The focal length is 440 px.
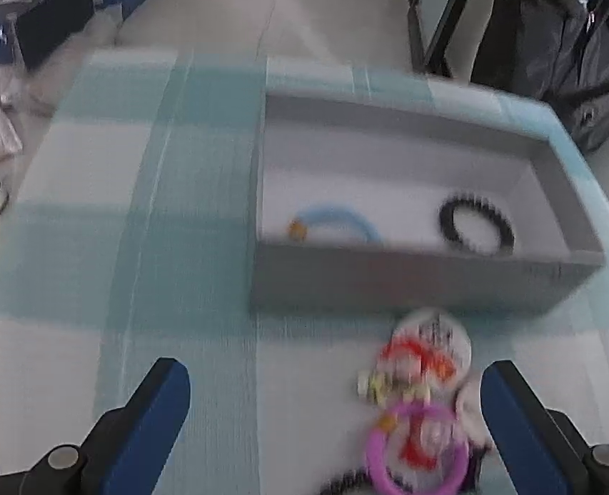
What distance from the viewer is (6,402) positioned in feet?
0.519

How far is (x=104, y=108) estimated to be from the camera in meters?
0.276

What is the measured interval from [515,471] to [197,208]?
0.205 m

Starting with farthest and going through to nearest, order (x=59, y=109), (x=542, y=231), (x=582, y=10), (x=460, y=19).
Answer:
1. (x=460, y=19)
2. (x=582, y=10)
3. (x=59, y=109)
4. (x=542, y=231)

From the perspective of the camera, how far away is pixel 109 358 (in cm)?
18.3

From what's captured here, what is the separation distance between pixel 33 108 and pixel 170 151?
31.28 inches

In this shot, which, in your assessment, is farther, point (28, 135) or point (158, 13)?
point (158, 13)

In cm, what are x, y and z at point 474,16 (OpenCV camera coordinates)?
(39.7, -55.5, 89.2)

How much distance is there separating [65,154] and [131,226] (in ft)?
0.253

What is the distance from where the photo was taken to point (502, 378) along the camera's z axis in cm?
9.5

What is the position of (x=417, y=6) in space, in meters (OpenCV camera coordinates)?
(0.391, -0.868, 1.371)

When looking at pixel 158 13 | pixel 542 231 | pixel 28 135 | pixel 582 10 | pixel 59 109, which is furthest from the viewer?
pixel 158 13

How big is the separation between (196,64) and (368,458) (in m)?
0.300

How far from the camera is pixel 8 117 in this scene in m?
0.811

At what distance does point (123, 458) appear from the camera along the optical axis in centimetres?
7.3

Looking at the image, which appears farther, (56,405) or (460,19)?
(460,19)

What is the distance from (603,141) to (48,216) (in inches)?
25.62

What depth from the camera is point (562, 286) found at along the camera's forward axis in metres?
0.209

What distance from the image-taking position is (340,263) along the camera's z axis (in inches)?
6.98

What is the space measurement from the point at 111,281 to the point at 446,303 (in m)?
0.170

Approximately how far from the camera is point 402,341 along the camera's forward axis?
0.206 metres

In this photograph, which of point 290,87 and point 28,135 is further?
point 28,135

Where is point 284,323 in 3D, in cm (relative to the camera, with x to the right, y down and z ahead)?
(-1.0, 3.7, 21.1)
